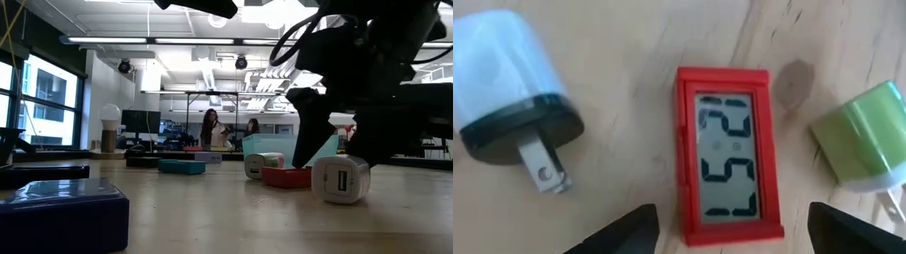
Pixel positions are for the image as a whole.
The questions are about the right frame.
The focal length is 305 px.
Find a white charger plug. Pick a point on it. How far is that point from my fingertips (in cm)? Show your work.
Where the fingertips would meet: pixel (739, 213), depth: about 10.9 cm
White charger plug: pixel (498, 87), depth: about 7.4 cm
Ahead = object depth - fingertip depth = 7.4 - 10.9 = -3.5 cm
Right of the fingertips: about -6.2 cm
Down from the fingertips: about -3.7 cm
Straight-line distance = sqrt(ahead^2 + right^2 + down^2) = sqrt((-3.5)^2 + (-6.2)^2 + (-3.7)^2) = 8.0 cm
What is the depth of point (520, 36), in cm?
8.3
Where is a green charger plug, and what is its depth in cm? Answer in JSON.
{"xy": [872, 134], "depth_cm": 10.0}
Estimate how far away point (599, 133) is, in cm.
10.7
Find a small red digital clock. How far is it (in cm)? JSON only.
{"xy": [727, 156], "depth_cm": 10.3}
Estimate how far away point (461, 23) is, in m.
0.074
